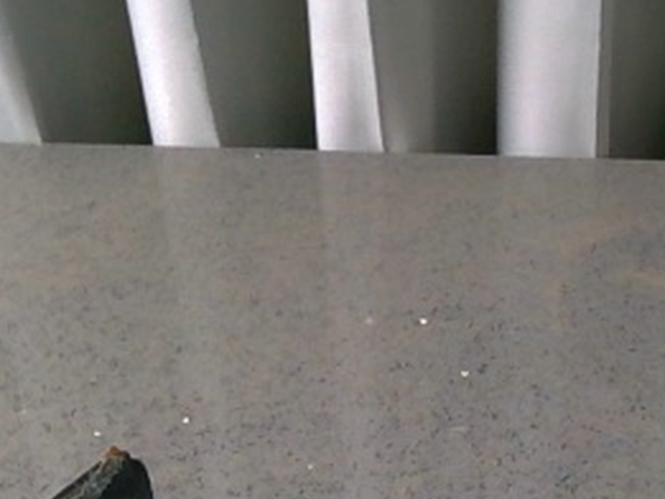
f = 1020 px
(1) the spot at pixel <19, 6> vs the spot at pixel <442, 421>, which is further away
Solution: the spot at pixel <19, 6>
(2) If you measured from the camera, how much farther would the spot at pixel <510, 179> be than the spot at pixel <498, 439> in cm?
Solution: 23 cm
(3) What is the direct line distance between the spot at pixel <245, 136> and the spot at pixel <393, 370> in cm?
Solution: 29 cm
(4) Does the spot at pixel <245, 136> lie beyond 60 cm of the camera? True or false?
Solution: true
(5) The spot at pixel <171, 115> is less than 41 cm from camera, true? True or false?
Solution: false
(6) how far is the spot at pixel <171, 115> from the spot at pixel <510, 179> in real life
Answer in cm.
Solution: 24 cm
(7) Checking: how far is the spot at pixel <393, 370> from my camera right now in cm?
Solution: 51 cm
(8) Not the pixel distance, the real one: how far is the spot at pixel <19, 6> from the spot at pixel <498, 439> in cm?
Solution: 45 cm
